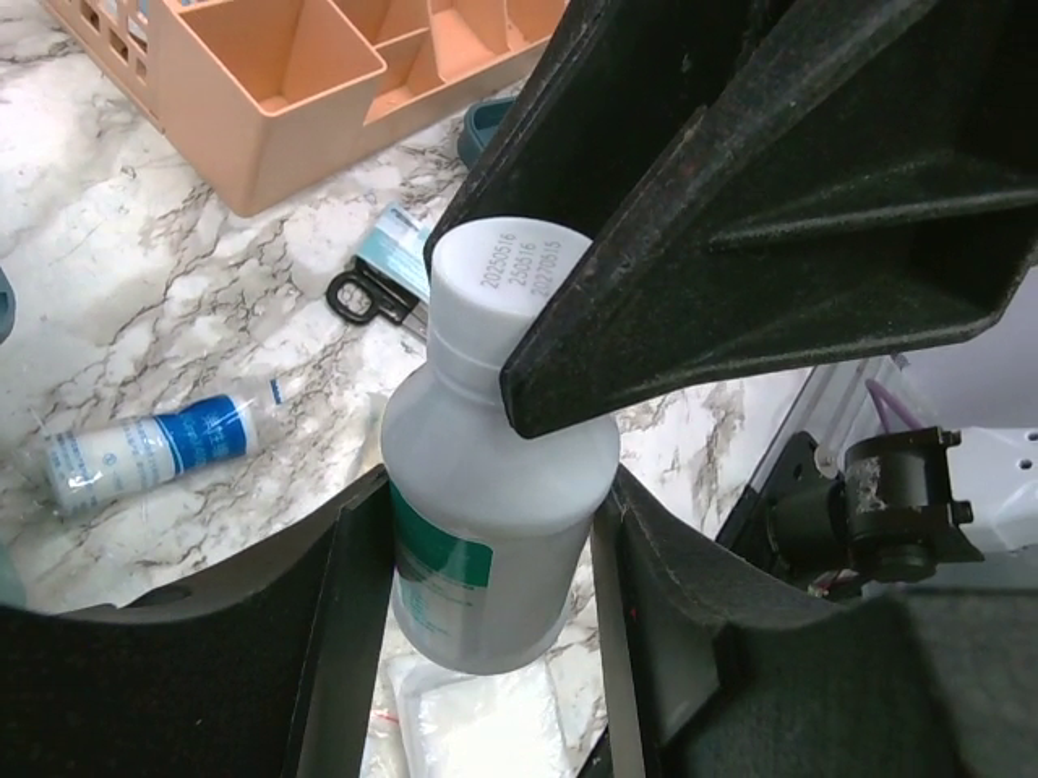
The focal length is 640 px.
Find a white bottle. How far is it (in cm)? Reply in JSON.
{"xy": [487, 470], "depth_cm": 10.5}
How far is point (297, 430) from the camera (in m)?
0.342
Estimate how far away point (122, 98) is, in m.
0.354
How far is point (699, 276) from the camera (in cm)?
8.4
